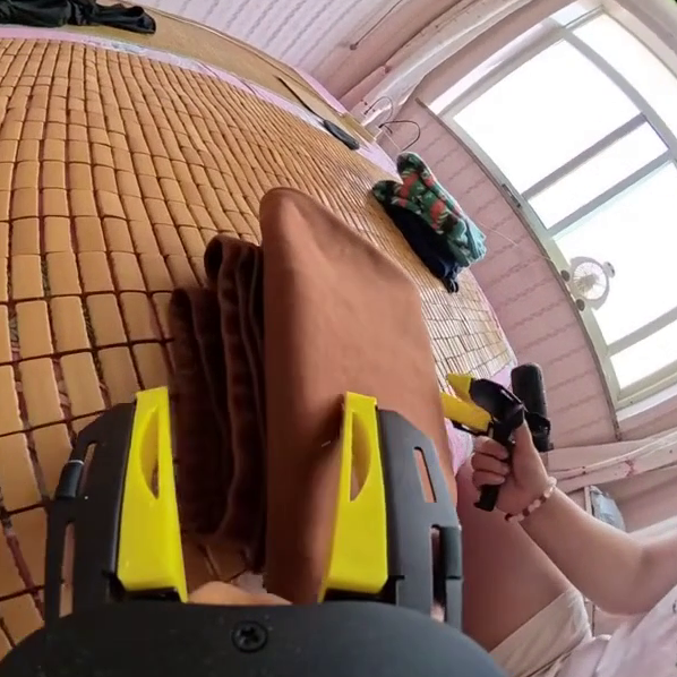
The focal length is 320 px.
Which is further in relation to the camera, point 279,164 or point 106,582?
point 279,164

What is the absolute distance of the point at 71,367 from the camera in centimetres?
14.0

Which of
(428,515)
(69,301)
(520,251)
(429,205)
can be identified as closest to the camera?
(428,515)

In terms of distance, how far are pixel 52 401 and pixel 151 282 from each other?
4.68 inches

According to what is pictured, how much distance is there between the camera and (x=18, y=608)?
57 mm

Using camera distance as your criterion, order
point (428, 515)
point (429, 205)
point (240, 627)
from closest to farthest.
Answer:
point (240, 627) → point (428, 515) → point (429, 205)

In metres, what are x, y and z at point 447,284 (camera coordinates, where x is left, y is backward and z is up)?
(-0.309, -0.884, 0.153)

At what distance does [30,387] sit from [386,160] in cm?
165.0

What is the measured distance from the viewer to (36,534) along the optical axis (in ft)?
0.278

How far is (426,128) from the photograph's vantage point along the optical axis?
1.958m

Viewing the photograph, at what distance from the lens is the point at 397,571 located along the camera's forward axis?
0.197ft

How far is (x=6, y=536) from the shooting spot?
0.238 feet

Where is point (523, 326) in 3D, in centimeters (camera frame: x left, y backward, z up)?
(-114.5, -183.3, 10.3)

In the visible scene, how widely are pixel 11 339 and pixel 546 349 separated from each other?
223.2cm

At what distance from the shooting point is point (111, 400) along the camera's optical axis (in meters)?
0.150

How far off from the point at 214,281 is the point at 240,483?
0.158 m

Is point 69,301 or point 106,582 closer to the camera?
point 106,582

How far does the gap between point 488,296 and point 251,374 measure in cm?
200.2

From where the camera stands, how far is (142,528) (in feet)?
0.179

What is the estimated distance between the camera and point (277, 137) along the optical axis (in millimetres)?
604

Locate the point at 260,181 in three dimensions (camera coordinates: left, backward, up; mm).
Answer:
(106, -448, 242)

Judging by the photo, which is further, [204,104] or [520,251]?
[520,251]

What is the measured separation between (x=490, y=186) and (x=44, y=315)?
226.7cm
